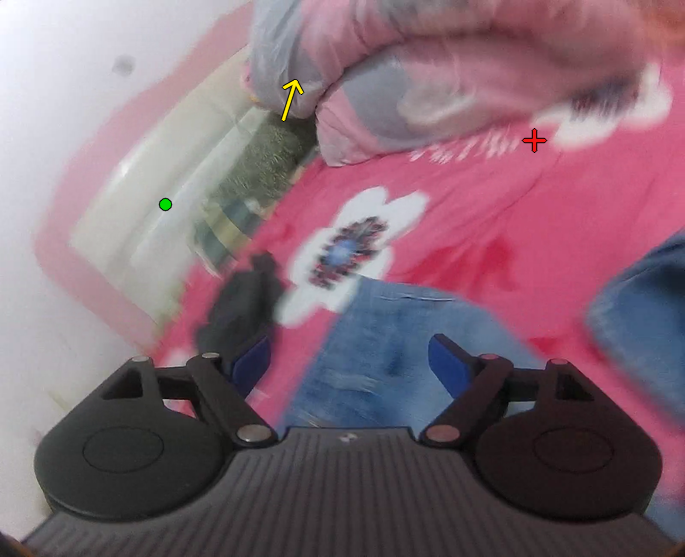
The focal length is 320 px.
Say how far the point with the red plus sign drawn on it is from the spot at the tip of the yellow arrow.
48.0 cm.
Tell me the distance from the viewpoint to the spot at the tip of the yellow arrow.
58.9 cm.
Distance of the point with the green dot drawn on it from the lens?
85.2 cm.
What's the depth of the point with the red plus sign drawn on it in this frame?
34.7 cm.
